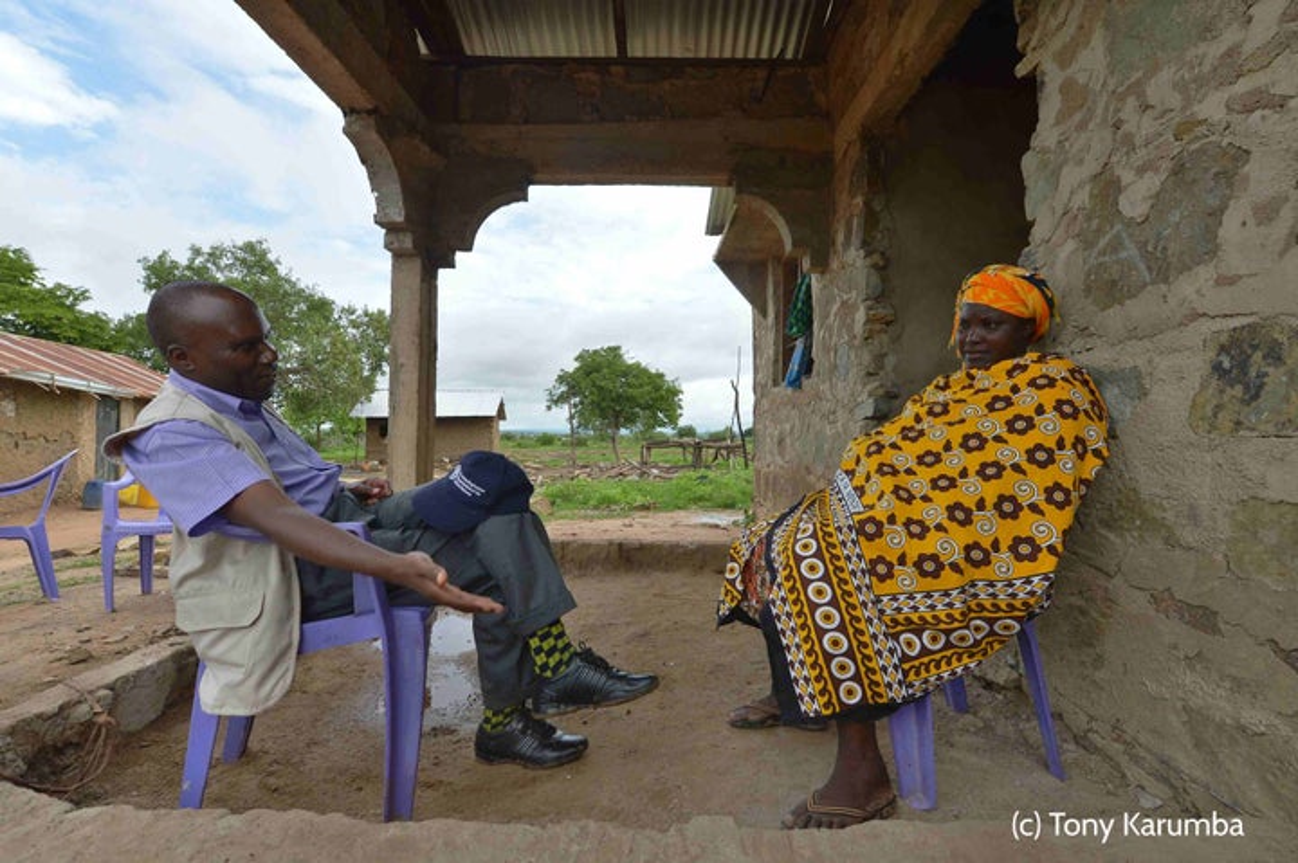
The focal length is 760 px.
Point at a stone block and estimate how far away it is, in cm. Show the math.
Location: (1250, 382)
Endpoints: (1219, 433), (1286, 321)
Apparent size = √((1286 - 1219)² + (433 - 321)²) = 131 px
Actual size ≈ 24.1 cm
Depth = focal length · actual size / apparent size = 760 · 24.1 / 131 = 139.8 cm
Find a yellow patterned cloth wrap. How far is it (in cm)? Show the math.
Location: (925, 534)
Endpoints: (788, 660), (1091, 382)
Apparent size = √((1091 - 788)² + (660 - 382)²) = 411 px
Actual size ≈ 85.9 cm
Depth = focal length · actual size / apparent size = 760 · 85.9 / 411 = 158.8 cm
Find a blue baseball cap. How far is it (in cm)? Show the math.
Location: (473, 492)
Endpoints: (415, 510), (525, 476)
Apparent size = √((525 - 415)² + (510 - 476)²) = 115 px
Actual size ≈ 27.8 cm
Depth = focal length · actual size / apparent size = 760 · 27.8 / 115 = 183.7 cm
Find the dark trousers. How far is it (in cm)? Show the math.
Location: (467, 566)
Endpoints: (323, 516), (561, 617)
Apparent size = √((561 - 323)² + (617 - 516)²) = 259 px
Actual size ≈ 62.2 cm
Depth = focal length · actual size / apparent size = 760 · 62.2 / 259 = 182.5 cm
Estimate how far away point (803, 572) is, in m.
1.617
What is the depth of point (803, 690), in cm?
157.8
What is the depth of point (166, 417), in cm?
150.5
